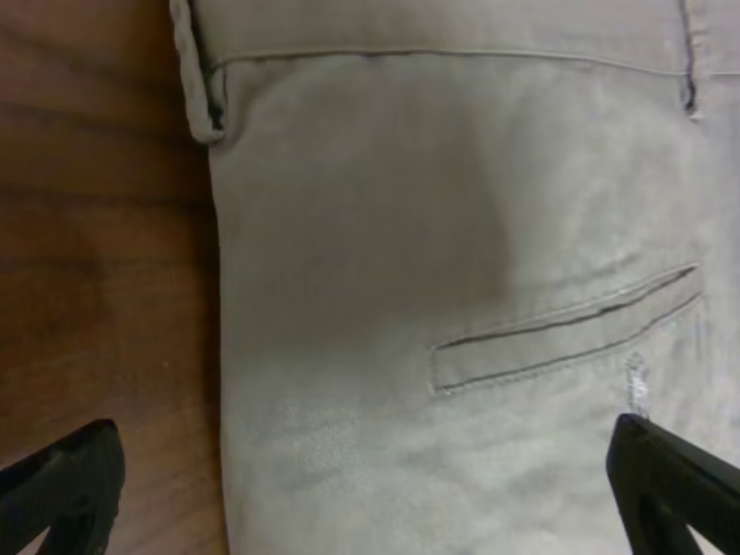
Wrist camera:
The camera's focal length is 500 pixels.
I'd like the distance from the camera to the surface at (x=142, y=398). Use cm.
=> approx. 12.7 centimeters
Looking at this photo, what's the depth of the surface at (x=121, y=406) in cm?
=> approx. 12.4 centimeters
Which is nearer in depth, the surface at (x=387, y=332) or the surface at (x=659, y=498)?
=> the surface at (x=659, y=498)
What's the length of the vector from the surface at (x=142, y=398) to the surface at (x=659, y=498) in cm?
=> approx. 11.4 centimeters
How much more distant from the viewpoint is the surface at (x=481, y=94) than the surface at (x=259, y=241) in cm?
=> approx. 2.3 centimeters
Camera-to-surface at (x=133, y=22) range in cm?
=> approx. 12.1 centimeters
